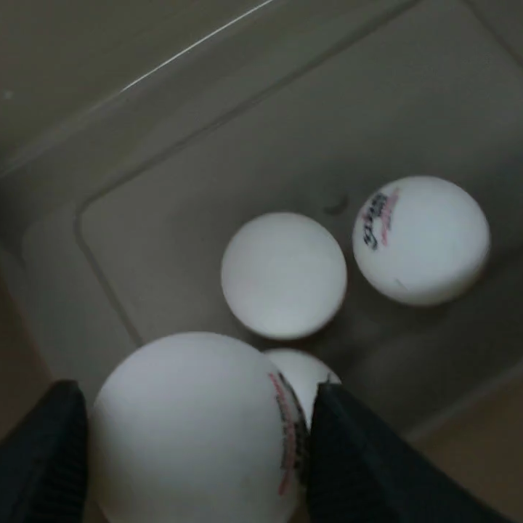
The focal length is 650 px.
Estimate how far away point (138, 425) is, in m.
0.104
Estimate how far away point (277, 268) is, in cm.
19.7
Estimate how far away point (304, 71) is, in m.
0.255
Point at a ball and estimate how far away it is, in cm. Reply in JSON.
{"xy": [423, 240], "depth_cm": 19.2}
